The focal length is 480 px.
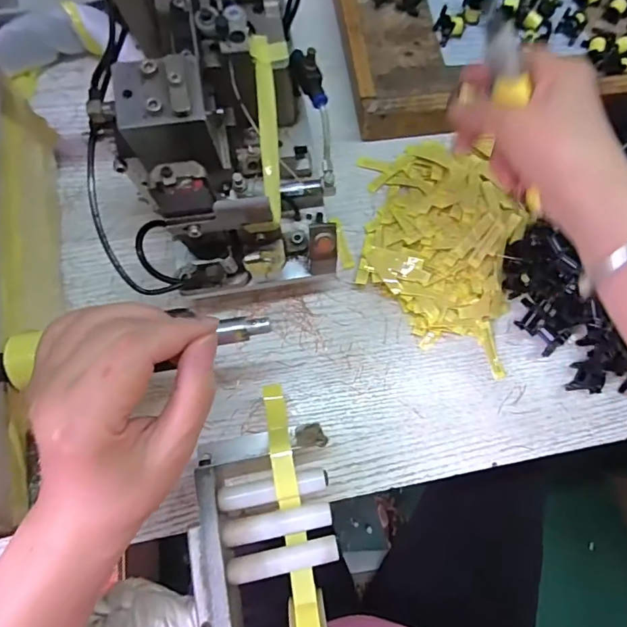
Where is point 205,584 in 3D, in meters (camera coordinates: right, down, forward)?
(-0.059, 0.153, 0.267)

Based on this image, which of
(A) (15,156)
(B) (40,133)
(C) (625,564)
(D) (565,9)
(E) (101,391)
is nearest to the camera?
(E) (101,391)

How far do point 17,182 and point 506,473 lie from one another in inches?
20.59

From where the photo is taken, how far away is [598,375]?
0.331 m

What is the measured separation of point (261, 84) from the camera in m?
0.311

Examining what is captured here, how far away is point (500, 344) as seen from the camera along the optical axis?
363 mm

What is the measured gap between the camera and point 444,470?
33.3cm

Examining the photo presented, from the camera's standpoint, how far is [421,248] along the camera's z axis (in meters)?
0.367

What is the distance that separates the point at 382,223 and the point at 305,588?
0.267 meters

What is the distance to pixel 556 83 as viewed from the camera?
248mm

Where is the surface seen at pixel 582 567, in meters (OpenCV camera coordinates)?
(0.629, 0.594, 1.019)

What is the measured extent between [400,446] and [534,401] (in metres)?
0.110

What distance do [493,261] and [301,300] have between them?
0.152 metres

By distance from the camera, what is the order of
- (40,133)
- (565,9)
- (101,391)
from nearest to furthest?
(101,391) → (40,133) → (565,9)

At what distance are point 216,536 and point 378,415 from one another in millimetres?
138

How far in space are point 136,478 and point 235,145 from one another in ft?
0.785

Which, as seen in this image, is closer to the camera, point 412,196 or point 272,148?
point 272,148

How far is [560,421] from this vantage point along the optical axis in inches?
13.44

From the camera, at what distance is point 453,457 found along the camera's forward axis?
33.6 centimetres

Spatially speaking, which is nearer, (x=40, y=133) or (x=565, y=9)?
(x=40, y=133)

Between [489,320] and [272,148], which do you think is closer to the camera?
[272,148]

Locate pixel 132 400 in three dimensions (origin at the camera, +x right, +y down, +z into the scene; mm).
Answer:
(-74, 38, 208)

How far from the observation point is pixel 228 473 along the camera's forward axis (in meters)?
0.331
